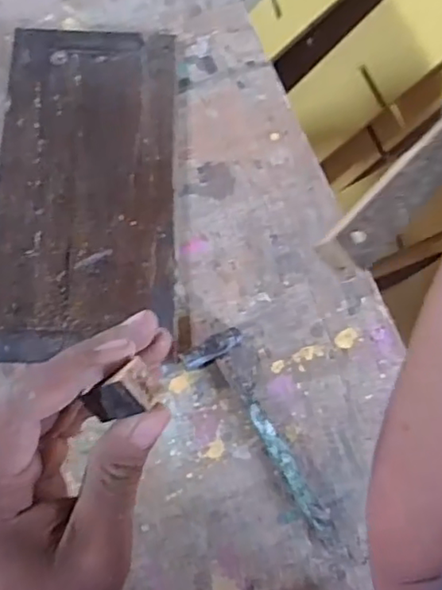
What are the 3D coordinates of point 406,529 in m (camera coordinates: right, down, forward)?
(0.114, 0.144, 0.375)

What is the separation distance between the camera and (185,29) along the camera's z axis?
2.872 ft

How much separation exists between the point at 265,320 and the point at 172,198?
7.70 inches

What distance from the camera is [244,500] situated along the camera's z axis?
0.664 metres

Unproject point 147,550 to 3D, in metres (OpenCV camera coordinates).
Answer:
(-0.078, 0.272, 0.639)

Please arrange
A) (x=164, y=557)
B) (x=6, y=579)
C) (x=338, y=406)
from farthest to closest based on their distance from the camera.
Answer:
(x=338, y=406), (x=164, y=557), (x=6, y=579)

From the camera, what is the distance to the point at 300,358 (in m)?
0.725

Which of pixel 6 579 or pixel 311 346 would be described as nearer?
pixel 6 579

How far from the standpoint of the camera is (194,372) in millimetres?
706

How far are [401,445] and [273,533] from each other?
1.120 feet

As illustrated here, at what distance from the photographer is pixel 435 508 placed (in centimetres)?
36.6

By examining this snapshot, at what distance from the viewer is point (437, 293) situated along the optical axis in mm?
337

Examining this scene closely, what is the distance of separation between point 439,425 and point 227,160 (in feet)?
1.748

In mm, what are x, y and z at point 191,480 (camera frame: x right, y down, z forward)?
(-32, 205, 664)

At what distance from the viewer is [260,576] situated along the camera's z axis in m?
0.641

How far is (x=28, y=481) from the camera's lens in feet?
0.780

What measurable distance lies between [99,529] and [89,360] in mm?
71

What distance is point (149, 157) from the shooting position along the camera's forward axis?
0.795 meters

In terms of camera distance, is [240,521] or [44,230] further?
[44,230]

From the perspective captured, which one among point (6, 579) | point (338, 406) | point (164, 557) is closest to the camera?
point (6, 579)

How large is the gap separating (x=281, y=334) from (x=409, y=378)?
37.9cm

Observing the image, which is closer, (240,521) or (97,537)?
(97,537)

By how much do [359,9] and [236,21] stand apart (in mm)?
749
